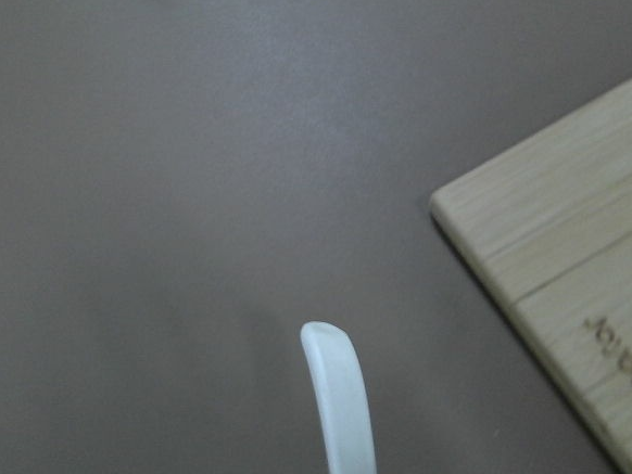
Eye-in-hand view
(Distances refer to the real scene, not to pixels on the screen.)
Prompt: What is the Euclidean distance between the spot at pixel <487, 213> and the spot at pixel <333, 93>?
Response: I get 11.1 centimetres.

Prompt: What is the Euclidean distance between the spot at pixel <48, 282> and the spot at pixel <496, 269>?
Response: I get 23.0 centimetres.

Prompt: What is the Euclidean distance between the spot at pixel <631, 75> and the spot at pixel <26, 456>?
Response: I get 36.3 centimetres.

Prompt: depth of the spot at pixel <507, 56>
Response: It's 27.9 centimetres away.

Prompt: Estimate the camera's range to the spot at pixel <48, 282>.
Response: About 27.0 centimetres from the camera.

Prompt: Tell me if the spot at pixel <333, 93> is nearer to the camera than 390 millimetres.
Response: Yes.

